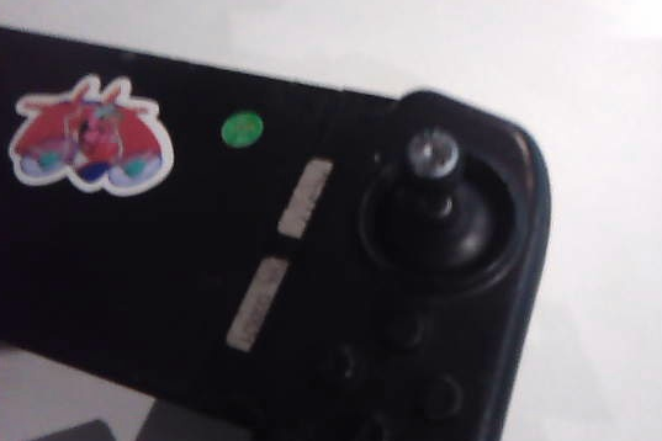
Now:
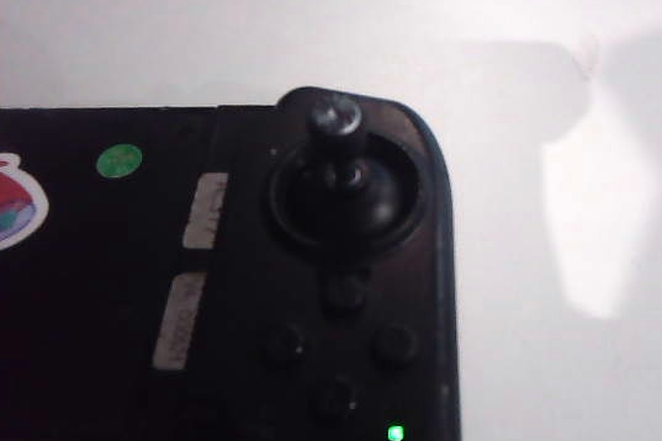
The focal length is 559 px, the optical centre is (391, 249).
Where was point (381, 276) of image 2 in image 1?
moved
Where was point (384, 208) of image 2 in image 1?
moved
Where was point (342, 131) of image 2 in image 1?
moved
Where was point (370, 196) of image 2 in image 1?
moved
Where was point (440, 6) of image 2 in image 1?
out of view
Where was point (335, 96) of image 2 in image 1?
moved
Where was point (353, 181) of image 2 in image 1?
moved
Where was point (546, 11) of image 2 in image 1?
out of view
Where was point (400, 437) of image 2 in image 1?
moved
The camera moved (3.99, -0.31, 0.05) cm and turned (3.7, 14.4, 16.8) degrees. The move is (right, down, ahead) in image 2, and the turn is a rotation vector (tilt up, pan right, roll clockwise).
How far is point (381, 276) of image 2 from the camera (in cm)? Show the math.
Match in image 1: it moved, so can't triangulate
Depth ≈ 9.4 cm
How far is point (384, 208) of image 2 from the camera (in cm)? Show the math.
Match in image 1: it moved, so can't triangulate
Depth ≈ 9.9 cm
